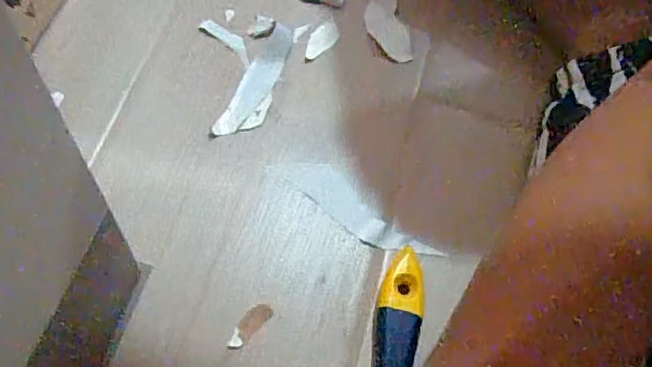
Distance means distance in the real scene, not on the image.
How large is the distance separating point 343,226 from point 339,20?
17.4cm

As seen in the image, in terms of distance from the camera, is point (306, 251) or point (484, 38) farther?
point (484, 38)

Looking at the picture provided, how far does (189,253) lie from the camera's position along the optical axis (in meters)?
0.365

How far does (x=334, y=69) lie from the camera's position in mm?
445

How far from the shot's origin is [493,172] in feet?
1.330

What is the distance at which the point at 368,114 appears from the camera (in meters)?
0.436

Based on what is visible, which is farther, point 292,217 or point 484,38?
point 484,38

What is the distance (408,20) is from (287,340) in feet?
0.881

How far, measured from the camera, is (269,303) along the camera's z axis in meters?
0.358

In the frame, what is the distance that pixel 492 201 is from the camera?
15.60 inches

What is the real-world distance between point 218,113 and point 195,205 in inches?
2.82

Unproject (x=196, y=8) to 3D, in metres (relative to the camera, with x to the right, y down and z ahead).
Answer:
(-0.101, -0.136, 0.446)

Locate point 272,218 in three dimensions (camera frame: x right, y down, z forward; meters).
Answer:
(-0.036, 0.023, 0.386)

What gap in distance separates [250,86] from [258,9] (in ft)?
0.226

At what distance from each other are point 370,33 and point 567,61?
0.144 m

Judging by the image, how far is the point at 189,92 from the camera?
426 mm

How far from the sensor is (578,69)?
16.41 inches

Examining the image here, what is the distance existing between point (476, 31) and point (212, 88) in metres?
0.205

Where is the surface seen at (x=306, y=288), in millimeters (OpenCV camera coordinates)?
(-12, 67, 367)

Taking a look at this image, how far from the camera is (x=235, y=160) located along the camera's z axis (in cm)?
40.3

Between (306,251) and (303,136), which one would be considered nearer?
(306,251)
